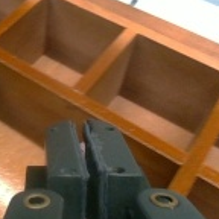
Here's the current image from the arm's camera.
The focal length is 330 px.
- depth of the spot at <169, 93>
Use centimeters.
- Its depth is about 21.7 cm.
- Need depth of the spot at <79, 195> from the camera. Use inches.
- Around 3.0 in.
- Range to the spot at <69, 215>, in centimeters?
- Looks like 7.5 cm.
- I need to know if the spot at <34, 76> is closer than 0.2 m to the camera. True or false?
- True.
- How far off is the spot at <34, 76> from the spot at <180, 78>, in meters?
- approx 0.086 m
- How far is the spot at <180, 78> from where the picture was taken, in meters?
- 0.204 m.
